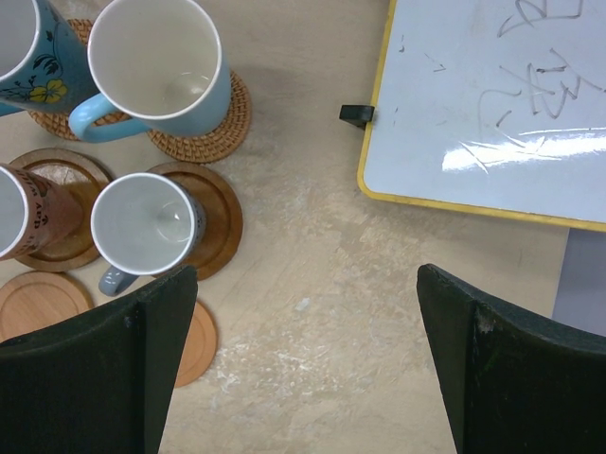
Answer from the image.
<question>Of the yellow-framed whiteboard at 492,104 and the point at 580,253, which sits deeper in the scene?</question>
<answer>point at 580,253</answer>
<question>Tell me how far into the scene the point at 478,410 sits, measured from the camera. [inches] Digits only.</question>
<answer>3.8</answer>
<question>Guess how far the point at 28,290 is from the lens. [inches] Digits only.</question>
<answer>13.0</answer>
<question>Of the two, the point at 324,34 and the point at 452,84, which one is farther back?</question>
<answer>point at 324,34</answer>
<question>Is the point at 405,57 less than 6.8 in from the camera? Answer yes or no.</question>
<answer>No</answer>
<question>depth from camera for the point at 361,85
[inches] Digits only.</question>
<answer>13.8</answer>
